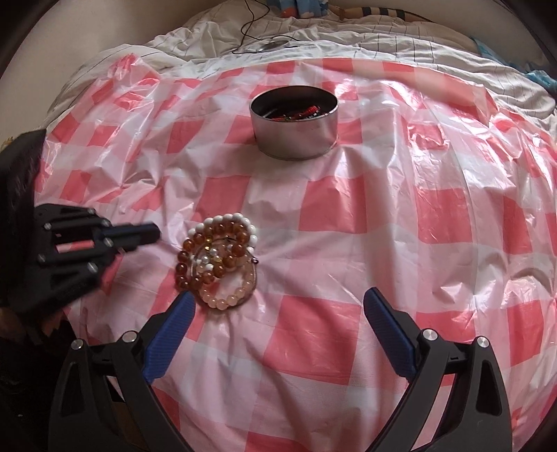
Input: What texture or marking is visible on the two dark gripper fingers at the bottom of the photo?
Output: The fingers have small round dots along their edges.
Input: Which has the larger depth value, pixel 405,81 or pixel 327,111?
Output: In this photo, of pixel 405,81 and pixel 327,111, the more distant one is pixel 405,81.
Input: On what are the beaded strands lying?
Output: The beaded strands are lying on a red or pink and white patterned cloth.
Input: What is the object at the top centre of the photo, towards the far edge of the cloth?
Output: It is a round, silver-coloured metal container with a dark interior.
